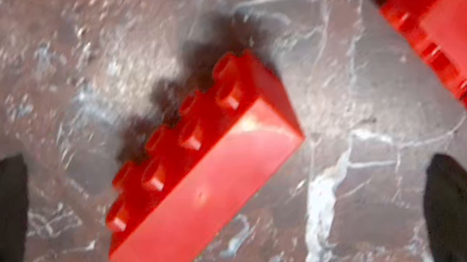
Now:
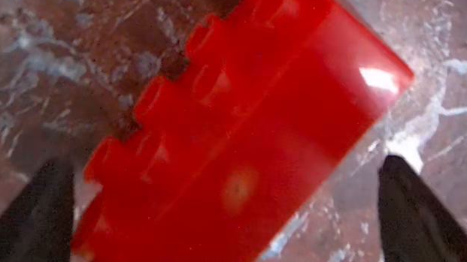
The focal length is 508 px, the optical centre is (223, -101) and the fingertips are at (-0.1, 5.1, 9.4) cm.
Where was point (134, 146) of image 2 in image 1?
[143, 167]
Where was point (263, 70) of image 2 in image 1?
[219, 132]
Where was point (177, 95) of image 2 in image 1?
[171, 139]
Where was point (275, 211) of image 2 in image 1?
[221, 216]
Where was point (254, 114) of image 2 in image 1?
[211, 157]
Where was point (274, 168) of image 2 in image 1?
[221, 190]
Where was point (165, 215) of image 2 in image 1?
[157, 212]
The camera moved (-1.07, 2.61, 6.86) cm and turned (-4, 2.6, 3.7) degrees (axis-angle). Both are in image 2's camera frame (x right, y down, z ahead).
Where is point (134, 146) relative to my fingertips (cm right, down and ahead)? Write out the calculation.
Match in image 1: (143, 167)
Lens distortion: small, but non-square pixels can throw off triangulation
Depth by eye ≈ 9.7 cm
Right of the camera ≈ -1.7 cm
Down from the camera ≈ 4.4 cm
Offset = (right, down, depth) - fingertips = (-1.7, 4.4, 9.7) - (-0.1, 5.1, 9.4) = (-1.6, -0.7, 0.3) cm
If I closed now, would that point be between the fingertips? maybe
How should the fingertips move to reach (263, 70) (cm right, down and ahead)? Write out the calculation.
Match in image 1: (219, 132)
Lens distortion: small
Corrected for the turn = (219, 132) rotated by (4, -2.6, -3.7) degrees = (210, 91)
Shift in x = 210 - 263 = -53 px
Pixels from centre = 210 - 223 = -13 px
Depth = (focal length * move right - pixels from centre * move ahead) / shift = (508 * (-1.07) - (-13) * 6.86) / (-53) = (-543.56 - (-89.18)) / (-53) = -454.38 / (-53) = 8.6 cm
Right of the camera ≈ 0.7 cm
Down from the camera ≈ 2.7 cm
Offset = (right, down, depth) - fingertips = (0.7, 2.7, 8.6) - (-0.1, 5.1, 9.4) = (0.8, -2.4, -0.8) cm
If I closed now, would that point be between the fingertips? no
